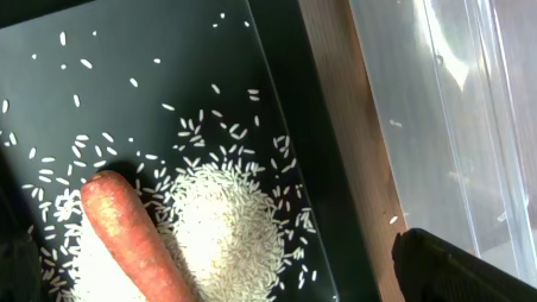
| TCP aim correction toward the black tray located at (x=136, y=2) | left: 4.3 cm, up: 3.4 cm |
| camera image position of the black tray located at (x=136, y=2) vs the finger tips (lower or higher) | higher |
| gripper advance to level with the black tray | 14.9 cm |
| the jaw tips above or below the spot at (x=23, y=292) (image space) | above |
